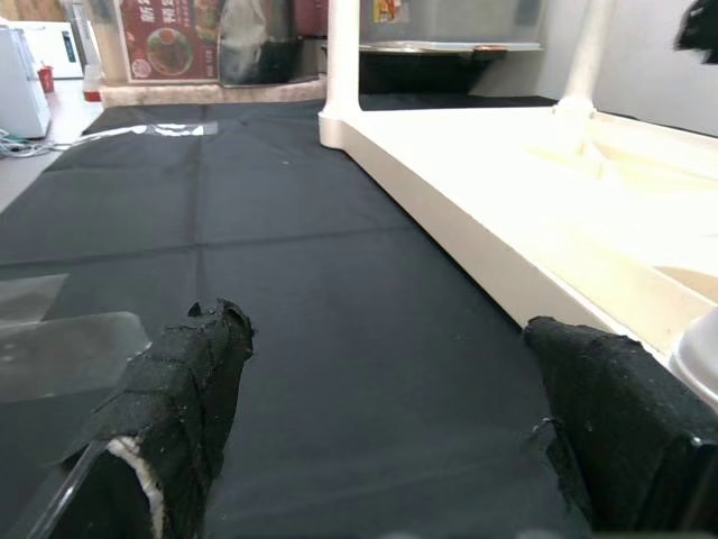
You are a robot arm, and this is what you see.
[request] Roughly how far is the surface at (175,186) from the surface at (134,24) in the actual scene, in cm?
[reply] The distance separating the surface at (175,186) and the surface at (134,24) is roughly 68.5 centimeters.
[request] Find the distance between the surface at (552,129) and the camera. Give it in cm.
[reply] In this image, the depth of the surface at (552,129) is roughly 51.6 centimeters.
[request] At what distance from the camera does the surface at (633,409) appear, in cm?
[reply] The distance between the lens and the surface at (633,409) is 6.8 centimeters.
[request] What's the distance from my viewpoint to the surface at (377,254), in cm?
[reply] Along the camera's viewing axis, the surface at (377,254) is 29.0 centimeters out.
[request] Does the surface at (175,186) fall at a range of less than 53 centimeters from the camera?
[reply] Yep
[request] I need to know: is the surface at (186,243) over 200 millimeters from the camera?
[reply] Yep
